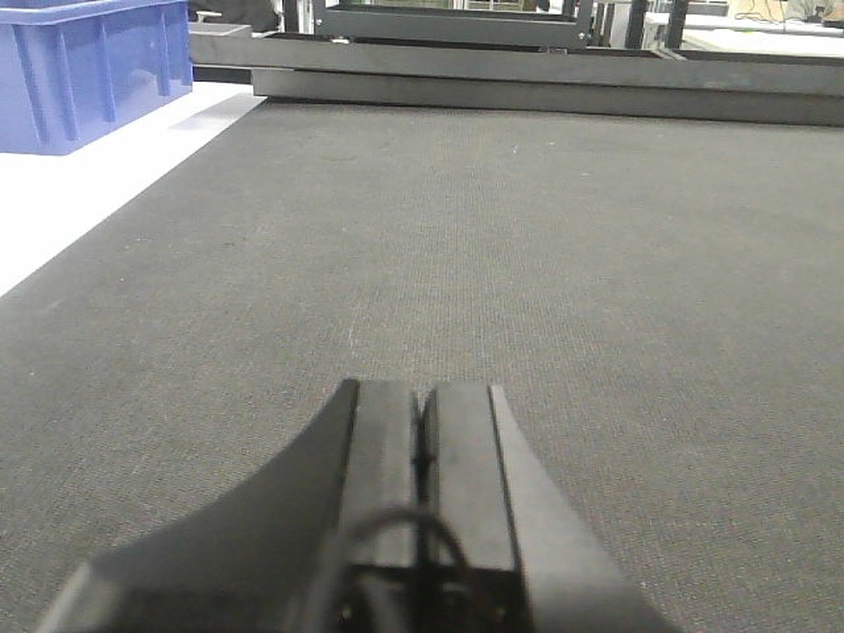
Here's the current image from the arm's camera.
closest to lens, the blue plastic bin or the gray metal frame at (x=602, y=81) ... blue plastic bin
